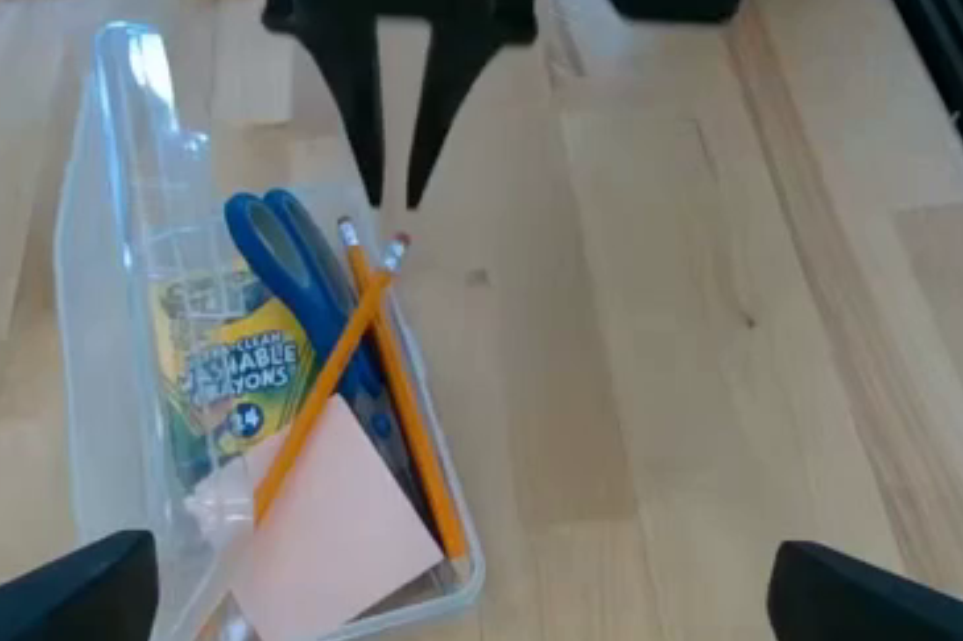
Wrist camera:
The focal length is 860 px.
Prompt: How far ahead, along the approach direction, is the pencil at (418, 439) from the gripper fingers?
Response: 238 millimetres

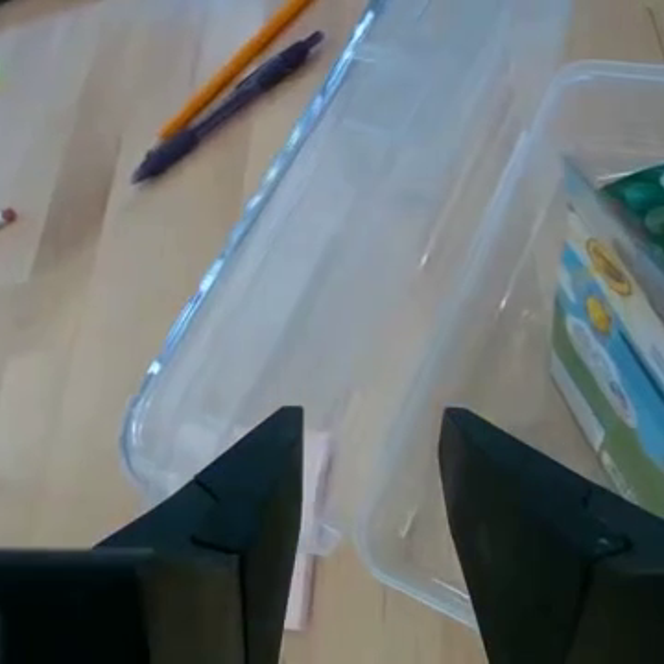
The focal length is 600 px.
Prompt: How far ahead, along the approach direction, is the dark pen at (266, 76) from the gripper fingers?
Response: 287 millimetres

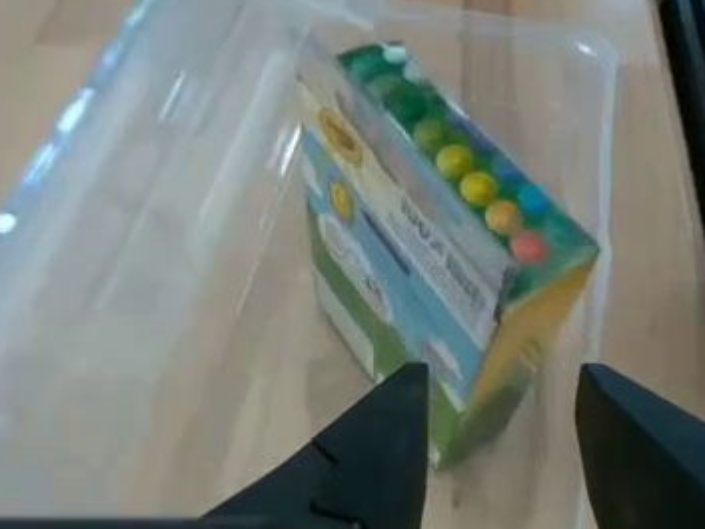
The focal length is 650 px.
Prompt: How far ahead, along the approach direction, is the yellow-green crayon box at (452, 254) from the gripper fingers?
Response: 28 millimetres

